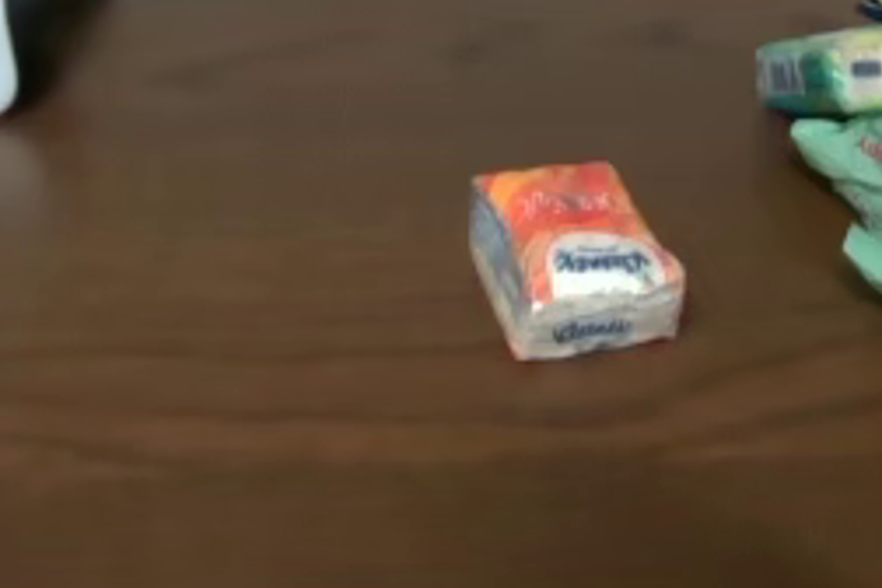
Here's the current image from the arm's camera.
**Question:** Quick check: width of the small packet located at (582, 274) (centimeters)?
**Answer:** Maybe 5.8 centimeters.

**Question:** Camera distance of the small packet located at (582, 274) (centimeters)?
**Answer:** Approximately 35.2 centimeters.

